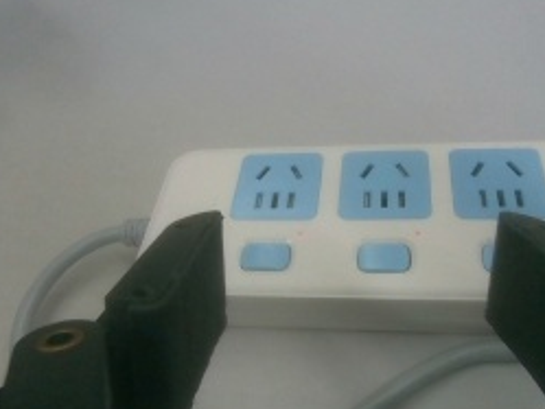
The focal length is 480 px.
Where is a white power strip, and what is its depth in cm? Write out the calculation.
Position in the image: (360, 224)
Edge pixels: (374, 148), (378, 329)
Span in the image = sqrt((378 - 374)^2 + (329 - 148)^2) = 181 px
Physical span: about 7.1 cm
Depth = focal length * physical span / span in the image = 480 * 7.1 / 181 = 18.8 cm
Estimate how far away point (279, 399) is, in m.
0.17
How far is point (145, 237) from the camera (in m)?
0.18
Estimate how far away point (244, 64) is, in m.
0.29
